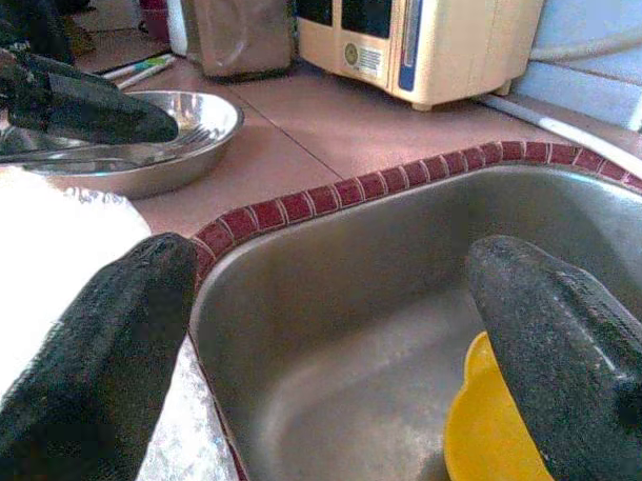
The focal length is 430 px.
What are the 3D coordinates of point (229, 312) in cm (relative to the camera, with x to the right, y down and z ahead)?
(-5.4, 4.2, 24.9)

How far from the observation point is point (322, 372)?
333mm

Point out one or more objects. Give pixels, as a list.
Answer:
- yellow dish [495,438]

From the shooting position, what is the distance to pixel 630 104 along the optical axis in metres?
0.35

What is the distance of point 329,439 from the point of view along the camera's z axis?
0.30 metres

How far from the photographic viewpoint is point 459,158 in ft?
1.06

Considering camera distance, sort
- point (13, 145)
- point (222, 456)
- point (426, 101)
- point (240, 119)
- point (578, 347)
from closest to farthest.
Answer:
point (578, 347), point (222, 456), point (13, 145), point (240, 119), point (426, 101)

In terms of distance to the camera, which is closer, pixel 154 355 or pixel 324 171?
pixel 154 355

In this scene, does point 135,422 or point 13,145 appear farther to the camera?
point 13,145

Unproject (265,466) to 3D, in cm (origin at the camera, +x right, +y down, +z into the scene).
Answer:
(-3.7, 15.2, 28.4)

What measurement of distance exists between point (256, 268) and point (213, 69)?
0.961 ft

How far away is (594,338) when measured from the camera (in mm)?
63

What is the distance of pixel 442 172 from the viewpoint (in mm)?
315

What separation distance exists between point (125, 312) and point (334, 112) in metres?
0.36

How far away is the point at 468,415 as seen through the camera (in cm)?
26.8

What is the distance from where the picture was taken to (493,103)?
39.7cm

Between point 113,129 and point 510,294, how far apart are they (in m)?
0.22

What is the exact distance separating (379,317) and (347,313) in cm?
3.5
